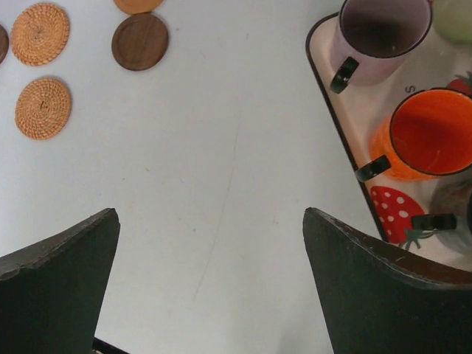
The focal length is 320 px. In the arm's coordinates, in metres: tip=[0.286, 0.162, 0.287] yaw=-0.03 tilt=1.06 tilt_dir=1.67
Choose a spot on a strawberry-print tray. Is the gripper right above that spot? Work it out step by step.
Strawberry-print tray: at (462, 68)
Going straight down, the gripper lands at: (256, 225)
Offset right in the picture: about 0.255 m
Offset up in the picture: about 0.191 m
Picture right, in the arm's axes = (cos(yaw), sin(yaw)) = (cos(-0.03), sin(-0.03)) = (1.000, -0.030)
Picture up, in the arm's axes = (-sin(yaw), cos(yaw)) = (0.030, 1.000)
Move = offset right * picture right + offset up * picture up = 0.255 * (1.000, -0.030) + 0.191 * (0.030, 1.000) = (0.261, 0.183) m
New position = tip + move = (0.286, 0.162) + (0.261, 0.183) = (0.547, 0.345) m
Distance to move = sqrt(0.261^2 + 0.183^2) = 0.319 m
Lined up (within 0.02 m)? 0.319 >= 0.02, so no
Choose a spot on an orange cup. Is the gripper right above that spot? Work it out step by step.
Orange cup: at (428, 140)
Going straight down, the gripper lands at: (256, 225)
Offset right in the picture: about 0.208 m
Offset up in the picture: about 0.100 m
Picture right, in the arm's axes = (cos(yaw), sin(yaw)) = (cos(-0.03), sin(-0.03)) = (1.000, -0.030)
Picture up, in the arm's axes = (-sin(yaw), cos(yaw)) = (0.030, 1.000)
Move = offset right * picture right + offset up * picture up = 0.208 * (1.000, -0.030) + 0.100 * (0.030, 1.000) = (0.211, 0.094) m
New position = tip + move = (0.286, 0.162) + (0.211, 0.094) = (0.497, 0.256) m
Distance to move = sqrt(0.211^2 + 0.094^2) = 0.231 m
Lined up (within 0.02 m)? 0.231 >= 0.02, so no
